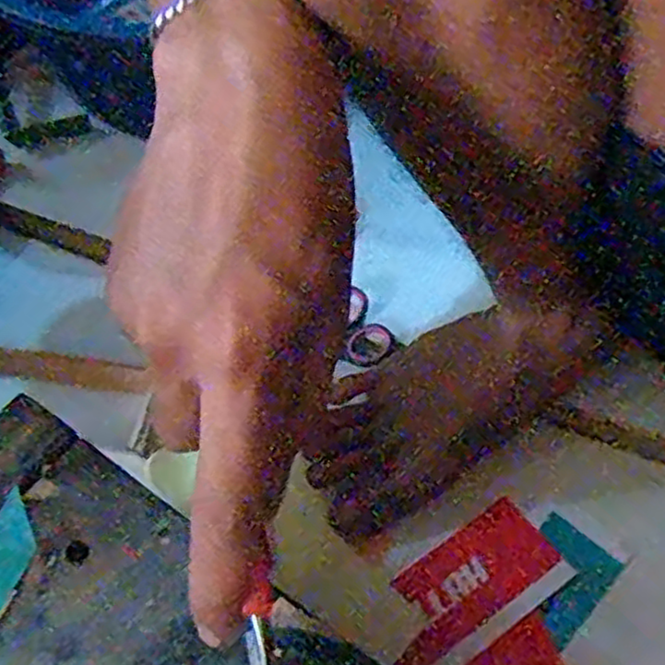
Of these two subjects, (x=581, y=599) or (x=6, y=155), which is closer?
(x=581, y=599)

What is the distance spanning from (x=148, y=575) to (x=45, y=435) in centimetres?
7.0

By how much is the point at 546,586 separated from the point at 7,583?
323 millimetres

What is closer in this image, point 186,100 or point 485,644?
point 186,100

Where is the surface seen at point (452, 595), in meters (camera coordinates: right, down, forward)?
(0.071, 0.158, 0.442)

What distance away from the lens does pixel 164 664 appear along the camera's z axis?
230 mm

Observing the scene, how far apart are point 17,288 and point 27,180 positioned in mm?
100

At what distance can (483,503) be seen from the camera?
463mm

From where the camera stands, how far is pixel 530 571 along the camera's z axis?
44.9cm

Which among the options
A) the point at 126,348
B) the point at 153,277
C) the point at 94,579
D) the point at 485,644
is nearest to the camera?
the point at 153,277

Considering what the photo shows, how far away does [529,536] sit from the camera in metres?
0.458

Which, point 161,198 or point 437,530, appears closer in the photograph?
point 161,198

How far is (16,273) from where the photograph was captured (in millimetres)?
540

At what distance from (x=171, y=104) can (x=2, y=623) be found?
176 millimetres

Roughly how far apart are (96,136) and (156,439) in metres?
0.290

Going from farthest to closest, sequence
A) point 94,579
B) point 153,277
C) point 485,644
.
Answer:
point 485,644
point 94,579
point 153,277

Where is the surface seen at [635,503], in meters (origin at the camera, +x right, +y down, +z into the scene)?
(0.187, 0.106, 0.465)

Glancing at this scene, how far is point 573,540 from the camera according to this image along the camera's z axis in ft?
1.502

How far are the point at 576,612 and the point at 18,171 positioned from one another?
510 millimetres

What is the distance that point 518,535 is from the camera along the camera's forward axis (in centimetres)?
45.8

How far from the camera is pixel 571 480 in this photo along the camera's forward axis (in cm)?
47.0

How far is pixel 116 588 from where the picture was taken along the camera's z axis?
241mm

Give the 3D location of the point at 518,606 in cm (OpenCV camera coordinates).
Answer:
(11.0, 16.3, 44.1)
